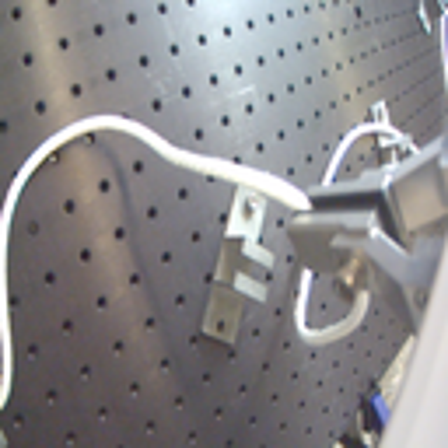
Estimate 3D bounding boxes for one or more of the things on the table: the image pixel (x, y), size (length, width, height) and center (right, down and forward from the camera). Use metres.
- metal bracket: [239, 246], [0.086, 0.031, 0.029], [0.014, 0.023, 0.263] m

